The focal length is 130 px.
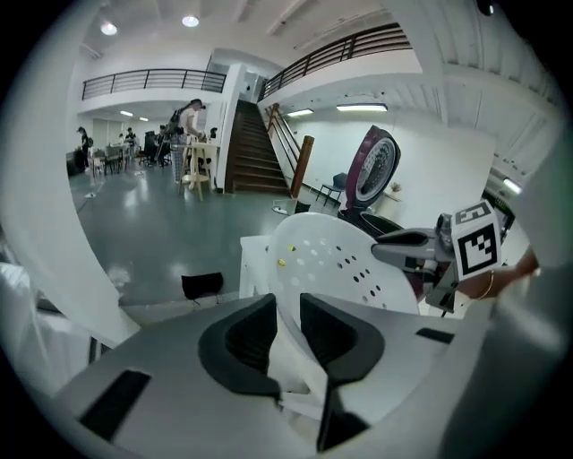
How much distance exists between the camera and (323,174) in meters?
3.605

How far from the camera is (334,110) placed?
9.595 feet

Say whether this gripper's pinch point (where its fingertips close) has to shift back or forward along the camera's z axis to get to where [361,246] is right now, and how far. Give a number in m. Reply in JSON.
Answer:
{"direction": "forward", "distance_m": 0.078}

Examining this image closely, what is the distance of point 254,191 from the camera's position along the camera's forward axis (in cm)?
250.5

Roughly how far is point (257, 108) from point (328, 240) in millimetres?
6045

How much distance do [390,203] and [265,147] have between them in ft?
10.315

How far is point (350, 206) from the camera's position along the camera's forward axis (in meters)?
0.438

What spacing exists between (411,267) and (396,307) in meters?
0.059

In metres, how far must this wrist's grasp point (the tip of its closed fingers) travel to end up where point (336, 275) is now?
0.094

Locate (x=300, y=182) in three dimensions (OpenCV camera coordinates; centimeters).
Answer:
(27.1, -96.4, 273.2)

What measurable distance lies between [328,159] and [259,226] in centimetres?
300.8

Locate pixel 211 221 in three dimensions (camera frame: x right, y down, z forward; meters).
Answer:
(-0.830, -0.073, 1.373)

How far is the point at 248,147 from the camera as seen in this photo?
2.876 metres

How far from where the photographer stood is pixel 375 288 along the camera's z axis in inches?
6.42

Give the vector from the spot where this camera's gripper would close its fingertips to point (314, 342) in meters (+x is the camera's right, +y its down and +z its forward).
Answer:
(0.011, 0.026, -0.032)

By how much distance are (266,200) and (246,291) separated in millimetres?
1854

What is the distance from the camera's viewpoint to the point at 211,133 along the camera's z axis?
90.54 inches

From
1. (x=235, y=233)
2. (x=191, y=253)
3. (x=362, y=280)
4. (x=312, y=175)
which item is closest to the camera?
(x=362, y=280)

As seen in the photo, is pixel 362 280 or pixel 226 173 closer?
pixel 362 280

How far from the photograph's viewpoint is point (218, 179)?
1955mm

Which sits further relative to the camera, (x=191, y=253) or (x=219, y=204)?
(x=219, y=204)

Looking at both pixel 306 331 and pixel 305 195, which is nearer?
pixel 306 331

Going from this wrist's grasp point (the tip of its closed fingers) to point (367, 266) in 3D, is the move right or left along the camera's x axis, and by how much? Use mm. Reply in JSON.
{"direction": "right", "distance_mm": 110}

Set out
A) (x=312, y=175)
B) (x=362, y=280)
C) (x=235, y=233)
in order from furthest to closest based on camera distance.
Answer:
1. (x=312, y=175)
2. (x=235, y=233)
3. (x=362, y=280)

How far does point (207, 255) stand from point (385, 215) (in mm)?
2731

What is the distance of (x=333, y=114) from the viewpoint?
9.769 ft

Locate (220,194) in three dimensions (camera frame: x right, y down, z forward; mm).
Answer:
(-1069, -539, 2009)
